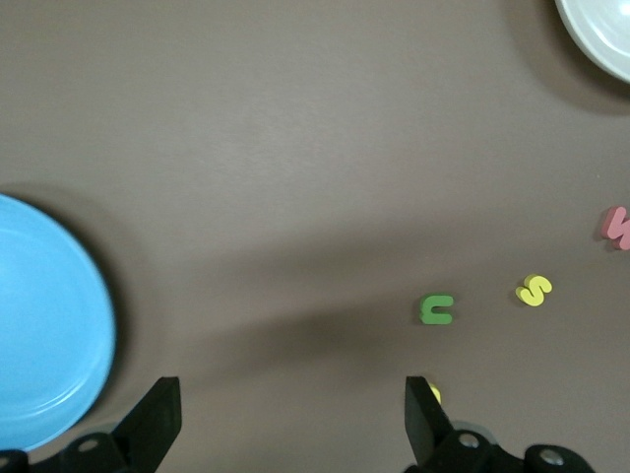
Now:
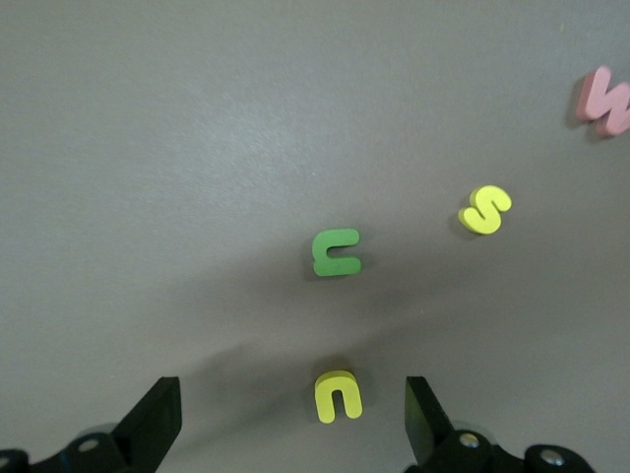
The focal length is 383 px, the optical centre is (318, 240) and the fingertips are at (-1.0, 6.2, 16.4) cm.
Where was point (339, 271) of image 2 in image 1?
[437, 321]
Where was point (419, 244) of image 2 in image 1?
[489, 307]
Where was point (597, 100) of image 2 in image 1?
[615, 227]
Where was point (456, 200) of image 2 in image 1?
[515, 281]
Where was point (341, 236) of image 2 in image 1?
[442, 300]
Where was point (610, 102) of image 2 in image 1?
[623, 230]
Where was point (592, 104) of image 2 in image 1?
[612, 229]
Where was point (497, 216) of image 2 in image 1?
[542, 295]
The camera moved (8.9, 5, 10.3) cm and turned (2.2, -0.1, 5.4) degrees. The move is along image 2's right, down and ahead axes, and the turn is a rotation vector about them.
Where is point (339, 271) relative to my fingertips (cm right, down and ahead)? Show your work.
In image 1: (437, 321)
Lens distortion: small
Corrected for the turn = (437, 321) rotated by (-2.2, 0.1, -5.4) degrees = (447, 325)
Shift in x = 447 − 339 = 108 px
Pixels from centre = 447 − 318 = 129 px
Depth = (focal length × move right − pixels from centre × move ahead) / shift = (383 × 8.9 − 129 × 10.3) / 108 = (3408.7 − 1328.7) / 108 = 2080 / 108 = 19.3 cm
Right of the camera = (x − centre x) × depth / focal length = (339 − 318) × 19.3 / 383 = 1.1 cm
Down from the camera = (y − centre y) × depth / focal length = (271 − 240) × 19.3 / 383 = 1.6 cm
Offset = (right, down, depth) − fingertips = (1.1, 1.6, 19.3) − (-1.0, 6.2, 16.4) = (2.1, -4.6, 2.9) cm
Between the fingers? no
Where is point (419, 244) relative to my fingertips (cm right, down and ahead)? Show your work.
In image 1: (489, 307)
Lens distortion: small
Corrected for the turn = (489, 307) rotated by (-2.2, 0.1, -5.4) degrees = (497, 306)
Shift in x = 497 − 419 = 78 px
Pixels from centre = 497 − 318 = 179 px
Depth = (focal length × move right − pixels from centre × move ahead) / shift = (383 × 8.9 − 179 × 10.3) / 78 = (3408.7 − 1843.7) / 78 = 1565 / 78 = 20.1 cm
Right of the camera = (x − centre x) × depth / focal length = (419 − 318) × 20.1 / 383 = 5.3 cm
Down from the camera = (y − centre y) × depth / focal length = (244 − 240) × 20.1 / 383 = 0.2 cm
Offset = (right, down, depth) − fingertips = (5.3, 0.2, 20.1) − (-1.0, 6.2, 16.4) = (6.3, -6.0, 3.7) cm
Between the fingers? no
